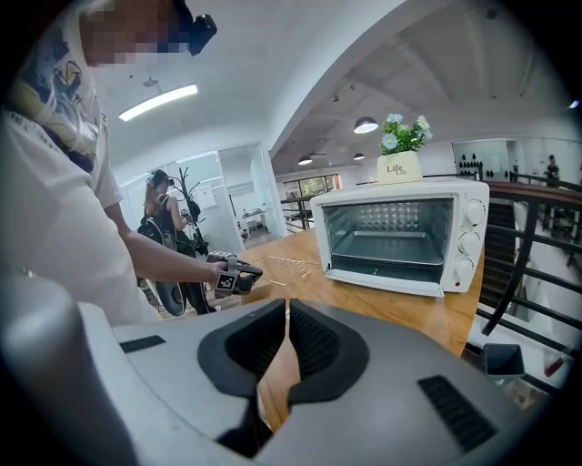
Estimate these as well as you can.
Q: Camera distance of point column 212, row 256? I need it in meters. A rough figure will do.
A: 0.41
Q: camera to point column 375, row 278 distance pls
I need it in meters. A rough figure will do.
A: 0.34
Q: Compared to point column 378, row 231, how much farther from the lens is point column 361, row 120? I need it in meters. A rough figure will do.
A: 1.64
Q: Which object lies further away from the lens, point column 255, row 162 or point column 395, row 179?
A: point column 255, row 162
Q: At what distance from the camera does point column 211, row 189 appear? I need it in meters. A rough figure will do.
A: 2.53
